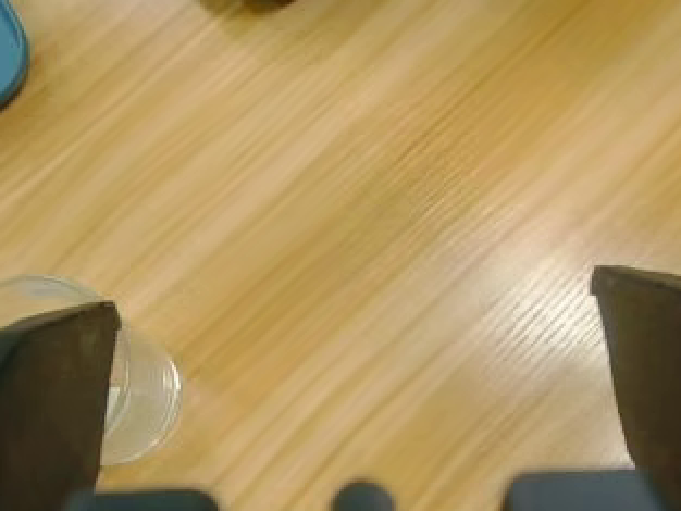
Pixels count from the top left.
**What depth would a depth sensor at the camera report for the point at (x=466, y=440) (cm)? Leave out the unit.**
30.3

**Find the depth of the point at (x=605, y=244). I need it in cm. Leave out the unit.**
33.3

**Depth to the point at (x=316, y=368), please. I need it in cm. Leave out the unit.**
31.6

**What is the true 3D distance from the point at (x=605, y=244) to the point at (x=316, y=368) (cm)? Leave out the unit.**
16.1

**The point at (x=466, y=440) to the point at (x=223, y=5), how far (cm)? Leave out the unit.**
26.8

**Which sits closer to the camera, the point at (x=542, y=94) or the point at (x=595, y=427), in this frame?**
point at (x=595, y=427)

